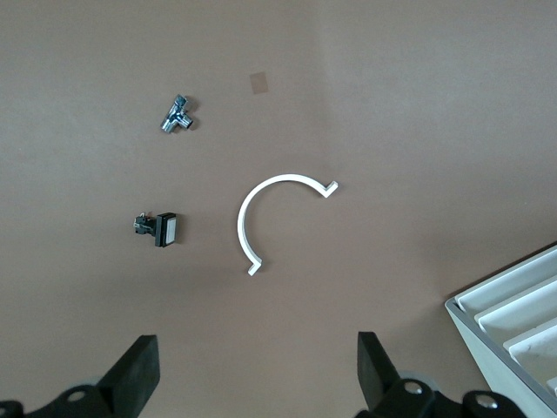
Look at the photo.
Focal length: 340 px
The horizontal offset in the image from the tool tip to the white curved strip @ <325, 192> is 7.8 centimetres to the right.
The white curved strip @ <325, 192> is at a depth of 51.3 centimetres.
According to the wrist camera, the white curved strip @ <325, 192> sits relative to the claw's center line at 6.3 centimetres up.
